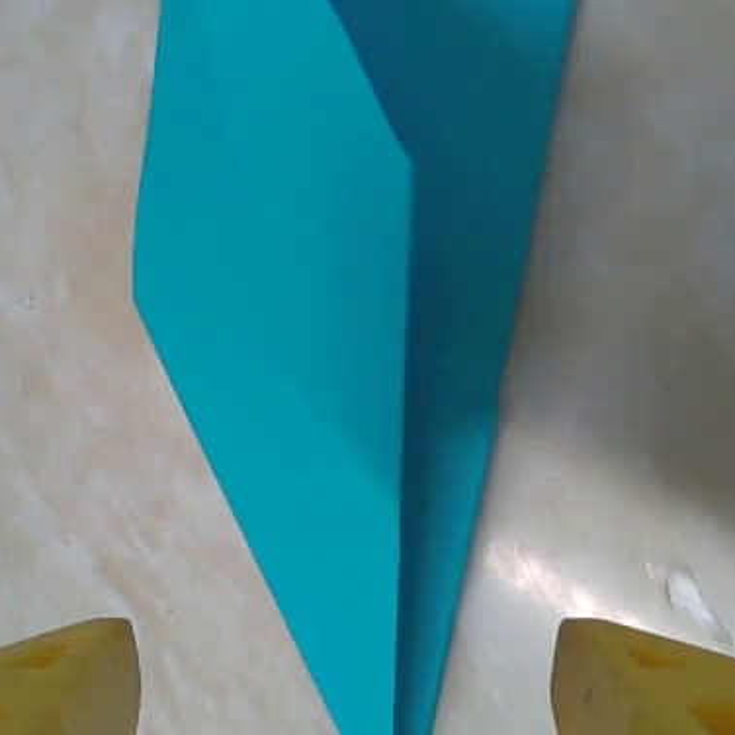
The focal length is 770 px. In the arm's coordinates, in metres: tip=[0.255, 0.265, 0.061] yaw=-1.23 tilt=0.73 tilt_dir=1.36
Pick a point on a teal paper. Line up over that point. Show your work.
Teal paper: pixel (362, 47)
Spot straight below the gripper: (521, 549)
Error right in the image ≈ -0.031 m
Error up in the image ≈ 0.089 m
Image right, in the arm's axes = (cos(yaw), sin(yaw)) = (cos(-1.23), sin(-1.23)) = (0.334, -0.942)
Image up, in the arm's axes = (-sin(yaw), cos(yaw)) = (0.942, 0.334)
Move = error right × image right + error up × image up = -0.031 × (0.334, -0.942) + 0.089 × (0.942, 0.334) = (0.073, 0.059) m
Goal = tip + move = (0.255, 0.265) + (0.073, 0.059) = (0.328, 0.324) m
Distance to move = √(0.073² + 0.059²) = 0.094 m
Lined up to begin with (within 0.02 m)? 0.094 ≥ 0.02, so no
